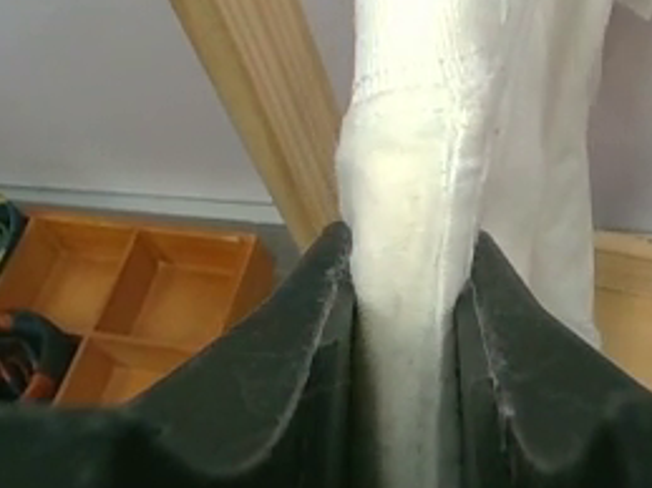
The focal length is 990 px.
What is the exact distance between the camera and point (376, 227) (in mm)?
116

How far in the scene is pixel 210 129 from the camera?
707 mm

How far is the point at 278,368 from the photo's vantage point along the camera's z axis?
9.3 cm

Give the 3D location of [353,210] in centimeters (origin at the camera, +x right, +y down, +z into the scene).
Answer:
(0.4, -0.4, 12.0)

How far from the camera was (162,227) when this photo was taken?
703mm

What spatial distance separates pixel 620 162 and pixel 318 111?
11.97 inches

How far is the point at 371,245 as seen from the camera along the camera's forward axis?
0.382ft

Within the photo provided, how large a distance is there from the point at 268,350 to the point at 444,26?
0.048 metres

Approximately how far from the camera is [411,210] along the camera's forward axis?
4.52 inches

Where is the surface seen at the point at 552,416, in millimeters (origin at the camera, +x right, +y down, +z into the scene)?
(18, 13, 78)

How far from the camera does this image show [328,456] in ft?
0.297

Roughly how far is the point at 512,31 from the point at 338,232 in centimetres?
3.9

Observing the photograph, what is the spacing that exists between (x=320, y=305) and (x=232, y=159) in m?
0.631

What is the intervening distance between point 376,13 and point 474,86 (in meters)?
0.016

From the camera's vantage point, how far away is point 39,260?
730mm

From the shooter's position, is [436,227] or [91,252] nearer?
[436,227]

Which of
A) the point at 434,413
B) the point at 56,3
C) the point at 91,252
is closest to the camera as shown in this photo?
the point at 434,413

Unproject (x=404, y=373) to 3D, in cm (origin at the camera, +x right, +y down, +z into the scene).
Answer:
(0.9, 1.4, 11.1)

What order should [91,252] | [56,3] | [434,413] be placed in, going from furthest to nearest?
1. [91,252]
2. [56,3]
3. [434,413]

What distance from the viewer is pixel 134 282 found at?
0.710 meters

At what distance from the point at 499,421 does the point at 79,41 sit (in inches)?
24.67
